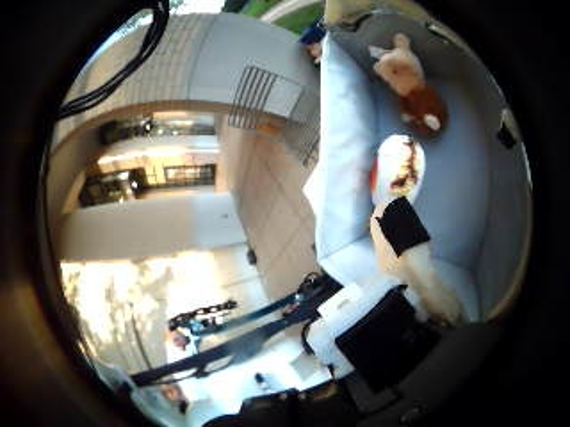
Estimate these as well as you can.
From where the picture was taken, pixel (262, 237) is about 8.4 feet away.
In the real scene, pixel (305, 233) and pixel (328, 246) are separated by 4.7 feet, point to point.
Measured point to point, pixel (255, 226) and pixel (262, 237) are 1.2 feet apart.
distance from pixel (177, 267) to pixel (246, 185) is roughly 7.9 feet
